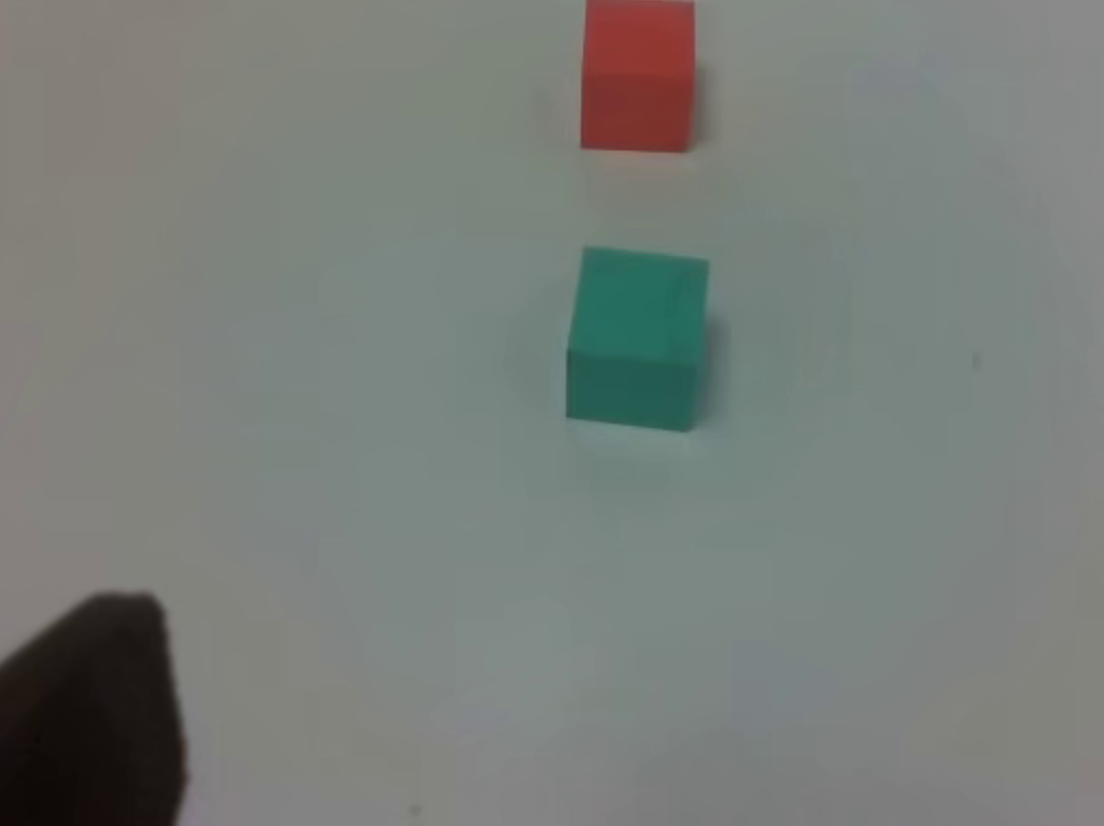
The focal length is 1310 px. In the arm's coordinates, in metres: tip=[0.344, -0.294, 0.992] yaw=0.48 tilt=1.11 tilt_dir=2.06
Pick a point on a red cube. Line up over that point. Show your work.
Red cube: at (640, 41)
Spot straight below the gripper: below the picture
Error right in the picture: about 0.019 m
Error up in the picture: about 0.325 m
Picture right, in the arm's axes = (cos(yaw), sin(yaw)) = (cos(0.48), sin(0.48)) = (0.887, 0.462)
Picture up, in the arm's axes = (-sin(yaw), cos(yaw)) = (-0.462, 0.887)
Move = error right * picture right + error up * picture up = 0.019 * (0.887, 0.462) + 0.325 * (-0.462, 0.887) = (-0.133, 0.297) m
New position = tip + move = (0.344, -0.294) + (-0.133, 0.297) = (0.211, 0.003) m
Distance to move = sqrt((-0.133)^2 + 0.297^2) = 0.325 m
Lined up already (within 0.02 m)? 0.325 >= 0.02, so no
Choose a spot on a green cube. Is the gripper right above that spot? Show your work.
Green cube: at (633, 358)
Spot straight below the gripper: below the picture
Error right in the picture: about 0.013 m
Error up in the picture: about 0.185 m
Picture right, in the arm's axes = (cos(yaw), sin(yaw)) = (cos(0.48), sin(0.48)) = (0.887, 0.462)
Picture up, in the arm's axes = (-sin(yaw), cos(yaw)) = (-0.462, 0.887)
Move = error right * picture right + error up * picture up = 0.013 * (0.887, 0.462) + 0.185 * (-0.462, 0.887) = (-0.074, 0.170) m
New position = tip + move = (0.344, -0.294) + (-0.074, 0.170) = (0.270, -0.124) m
Distance to move = sqrt((-0.074)^2 + 0.170^2) = 0.185 m
Lined up (within 0.02 m)? 0.185 >= 0.02, so no
